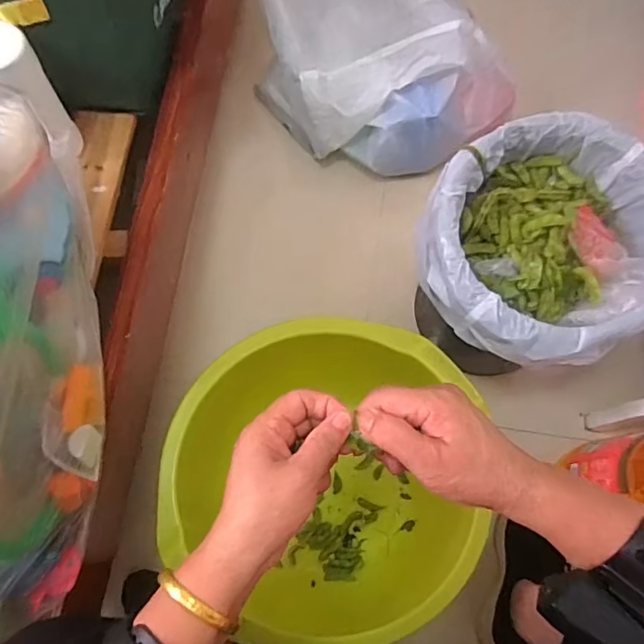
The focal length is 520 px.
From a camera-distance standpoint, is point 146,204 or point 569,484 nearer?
point 569,484

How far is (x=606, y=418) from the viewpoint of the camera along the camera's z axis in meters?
0.81

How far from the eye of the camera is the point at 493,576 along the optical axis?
2.465 feet

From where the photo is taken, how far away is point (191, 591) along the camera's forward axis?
0.28 metres

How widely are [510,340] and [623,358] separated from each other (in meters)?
0.46

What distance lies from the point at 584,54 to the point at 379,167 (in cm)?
76.8

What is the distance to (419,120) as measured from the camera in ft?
2.84

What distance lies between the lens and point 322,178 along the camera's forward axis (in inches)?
38.99

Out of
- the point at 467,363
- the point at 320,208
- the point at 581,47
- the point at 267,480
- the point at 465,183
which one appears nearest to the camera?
the point at 267,480

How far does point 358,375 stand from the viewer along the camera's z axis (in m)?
0.68

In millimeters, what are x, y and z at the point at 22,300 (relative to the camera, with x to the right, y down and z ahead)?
(-251, -14, 434)

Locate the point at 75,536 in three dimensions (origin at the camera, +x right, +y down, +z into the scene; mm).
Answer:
(-261, 227, 510)

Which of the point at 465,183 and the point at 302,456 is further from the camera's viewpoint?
the point at 465,183

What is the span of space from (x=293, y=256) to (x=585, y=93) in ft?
2.99

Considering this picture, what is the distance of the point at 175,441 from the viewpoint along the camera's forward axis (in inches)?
24.22

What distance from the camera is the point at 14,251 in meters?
0.43

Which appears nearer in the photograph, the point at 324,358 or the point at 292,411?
the point at 292,411

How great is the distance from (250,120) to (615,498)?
0.89m

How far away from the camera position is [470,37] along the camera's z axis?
86.9 centimetres

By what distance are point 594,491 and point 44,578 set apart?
50.3 cm

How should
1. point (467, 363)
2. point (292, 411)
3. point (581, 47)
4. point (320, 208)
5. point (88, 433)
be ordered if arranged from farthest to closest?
1. point (581, 47)
2. point (320, 208)
3. point (467, 363)
4. point (88, 433)
5. point (292, 411)

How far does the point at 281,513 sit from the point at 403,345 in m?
0.40

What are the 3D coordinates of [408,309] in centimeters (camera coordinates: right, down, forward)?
(14.0, -1.3, 89.1)
